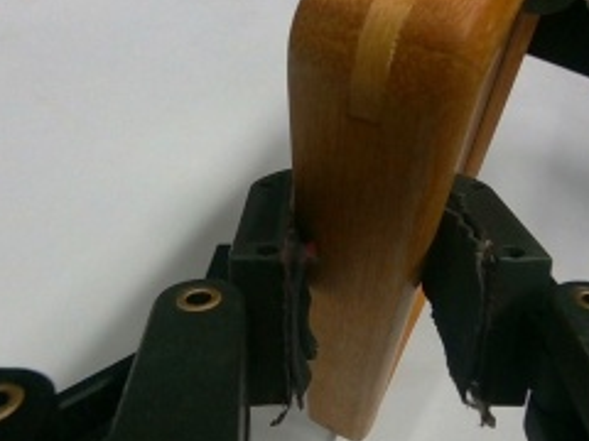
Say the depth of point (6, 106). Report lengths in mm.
308 millimetres
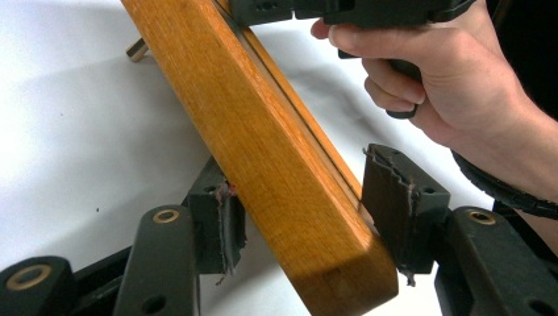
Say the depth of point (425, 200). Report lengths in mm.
72 millimetres
